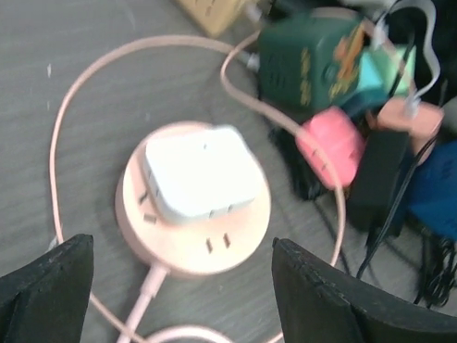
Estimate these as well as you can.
- Hit the pink plug at <328, 127> from its left side, as seen in the image: would it move toward the picture's middle?
A. no
B. yes
- A.
- Suppose someone pokes the pink plug at <328, 127> so it slides right in the picture; does it go away from the centre or toward the centre of the frame?
A. away from the centre
B. toward the centre
- A.
- If you cut the photo in half but wanted to keep the black adapter at <386, 161>, which half would you throw away, left or right?
A. right
B. left
- B.
